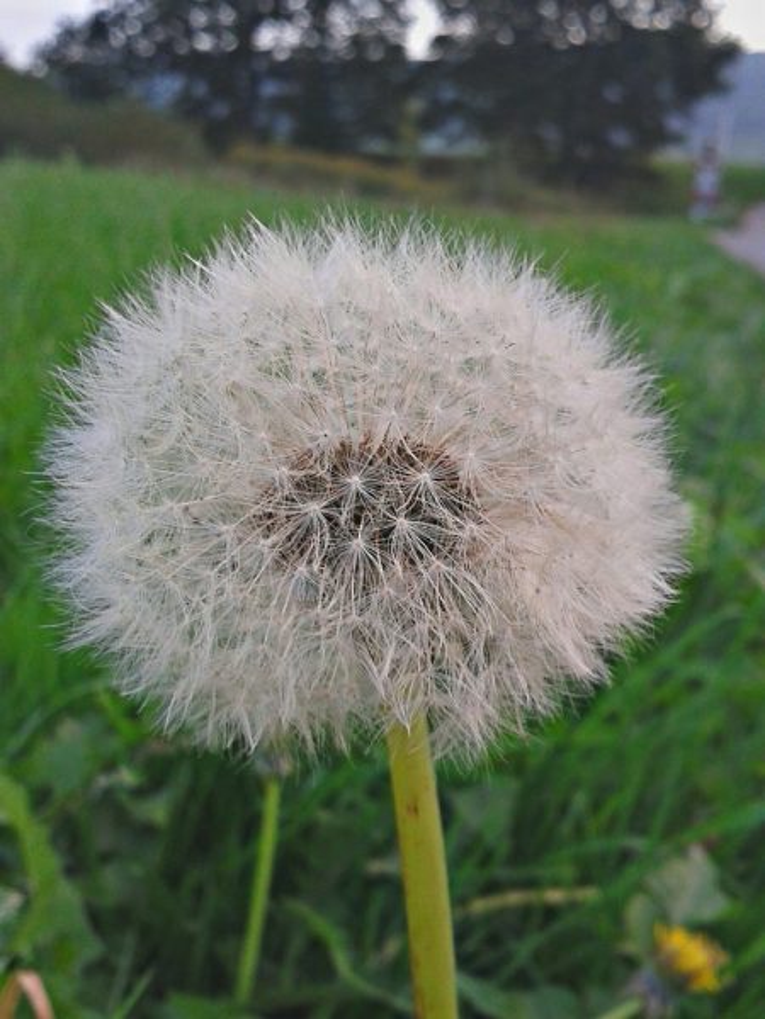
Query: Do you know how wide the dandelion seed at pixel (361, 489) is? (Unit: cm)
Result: About 5.0 centimetres.
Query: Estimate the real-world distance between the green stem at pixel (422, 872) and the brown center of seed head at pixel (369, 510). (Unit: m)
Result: About 0.029 metres.
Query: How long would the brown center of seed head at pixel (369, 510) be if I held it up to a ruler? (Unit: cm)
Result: About 1.8 centimetres.
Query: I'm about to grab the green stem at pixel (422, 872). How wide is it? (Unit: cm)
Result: About 0.3 centimetres.
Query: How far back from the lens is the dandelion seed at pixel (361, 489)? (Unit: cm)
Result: About 14.7 centimetres.
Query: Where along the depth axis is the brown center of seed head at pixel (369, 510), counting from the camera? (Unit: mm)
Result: About 147 millimetres.
